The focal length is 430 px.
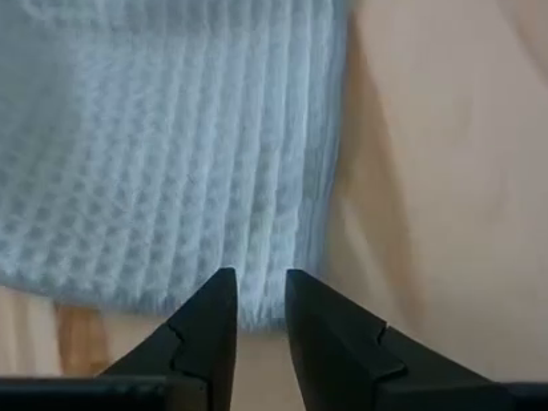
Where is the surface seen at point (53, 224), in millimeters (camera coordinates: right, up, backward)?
(-71, -6, -131)

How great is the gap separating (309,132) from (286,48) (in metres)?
0.036

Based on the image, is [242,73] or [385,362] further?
[242,73]

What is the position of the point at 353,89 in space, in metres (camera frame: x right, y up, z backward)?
(0.027, 0.041, -0.159)

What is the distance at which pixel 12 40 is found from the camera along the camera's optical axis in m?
0.151

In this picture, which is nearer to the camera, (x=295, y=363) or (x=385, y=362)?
(x=385, y=362)

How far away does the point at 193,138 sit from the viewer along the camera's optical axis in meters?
0.147

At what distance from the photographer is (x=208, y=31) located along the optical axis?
0.163 metres

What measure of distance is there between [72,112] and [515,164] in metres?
0.151

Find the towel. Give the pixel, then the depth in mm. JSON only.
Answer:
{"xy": [140, 136], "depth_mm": 146}

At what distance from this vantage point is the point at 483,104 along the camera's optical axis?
15.8 cm

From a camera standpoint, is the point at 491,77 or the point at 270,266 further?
the point at 491,77

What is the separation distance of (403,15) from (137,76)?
103mm

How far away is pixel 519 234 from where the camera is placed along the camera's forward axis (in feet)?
0.464

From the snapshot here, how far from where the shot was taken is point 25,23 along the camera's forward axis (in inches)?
6.16

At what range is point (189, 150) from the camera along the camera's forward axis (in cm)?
14.5

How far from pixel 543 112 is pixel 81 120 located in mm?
159

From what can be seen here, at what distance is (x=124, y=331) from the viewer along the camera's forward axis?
126 mm
